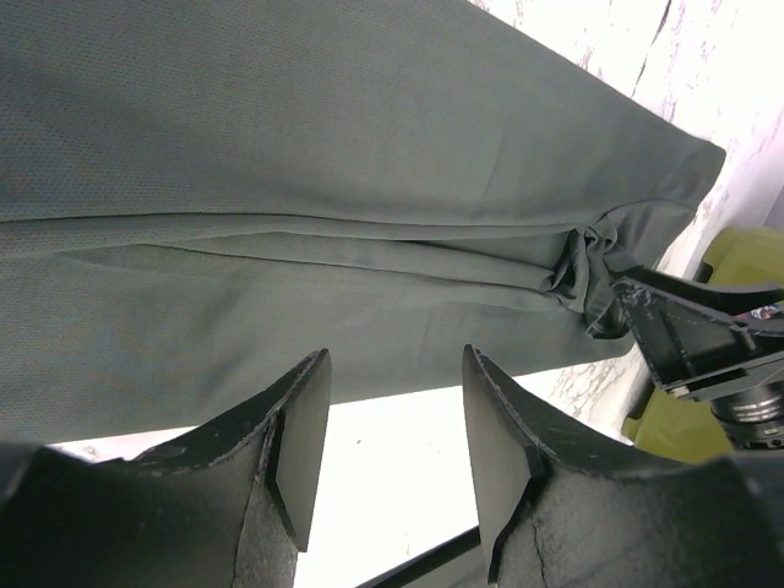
(1) whats the distance to the cloth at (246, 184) from the gripper fingers
Reply in plain English.
Solution: Distance from the claw tips to the cloth is estimated at 10.4 centimeters.
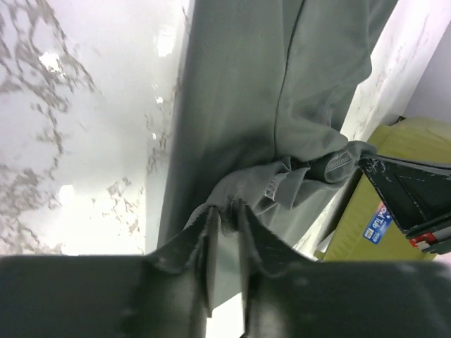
(2) whats the distance to the cloth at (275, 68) from the gripper fingers
Reply in plain English.
Solution: Distance from the claw tips to the cloth is estimated at 8.8 centimeters.
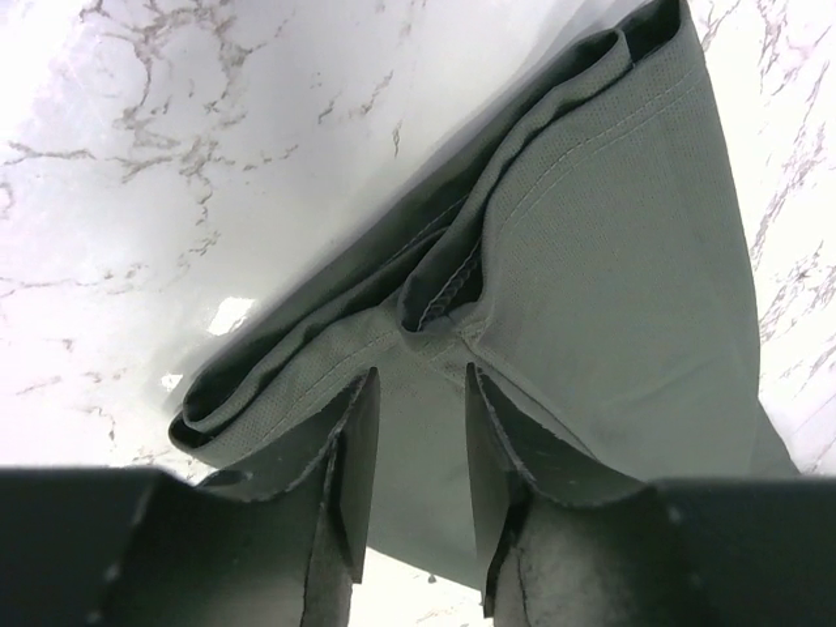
(3) whats the distance to the cloth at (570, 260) from the gripper fingers
Reply in plain English.
Solution: Distance from the claw tips to the cloth is estimated at 7.8 centimeters.
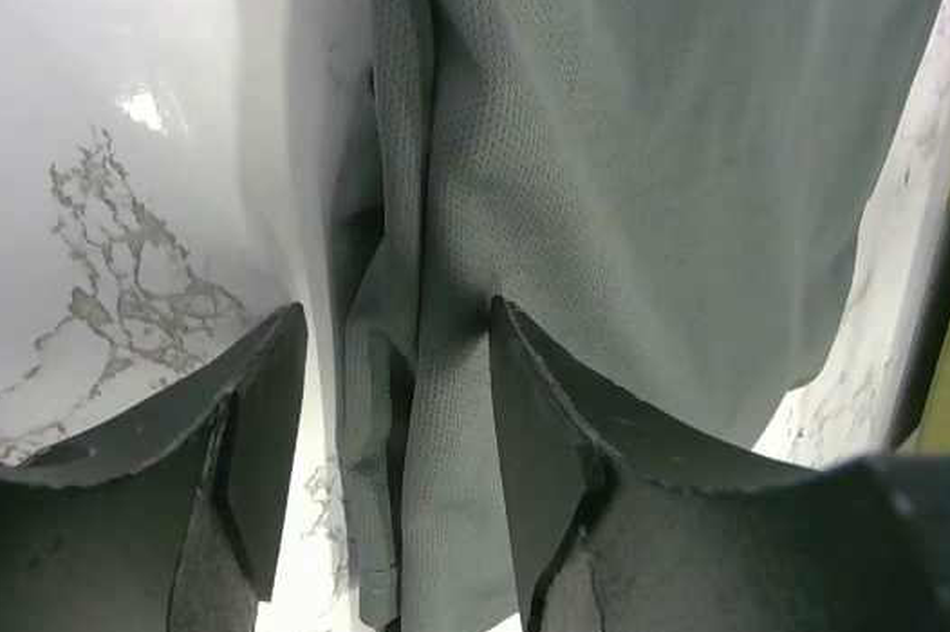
(4) whats the distance to the cloth at (629, 116) from the gripper fingers
Reply in plain English.
Solution: Distance from the claw tips to the cloth at (629, 116) is estimated at 7.7 centimeters.
